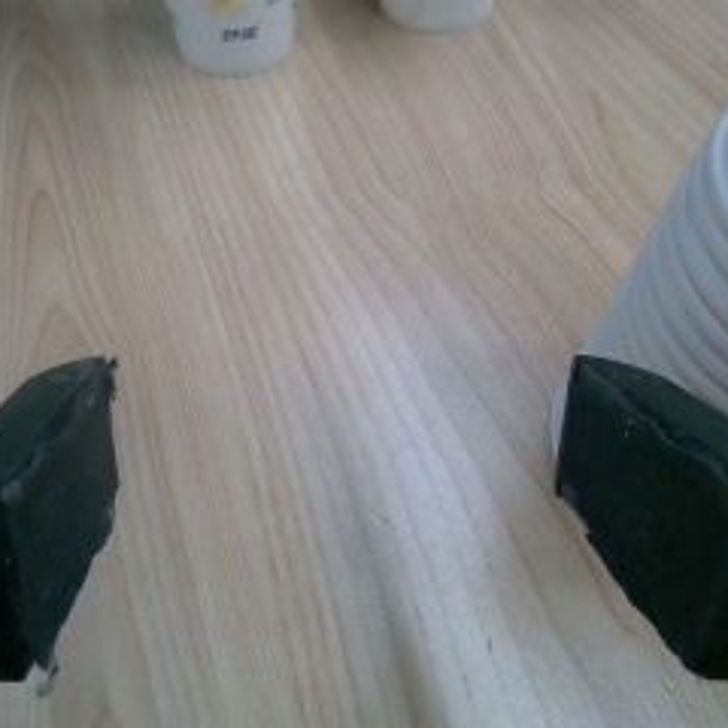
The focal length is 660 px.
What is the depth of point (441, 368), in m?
0.20
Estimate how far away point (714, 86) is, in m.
0.27
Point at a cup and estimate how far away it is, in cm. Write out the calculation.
Pixel: (235, 34)
Opposite edges: (177, 37), (292, 37)
Apparent size = 292 − 177 = 115 px
True size ≈ 5.0 cm
Depth = focal length × true size ÷ apparent size = 660 × 5.0 ÷ 115 = 28.7 cm
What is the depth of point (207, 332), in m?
0.22
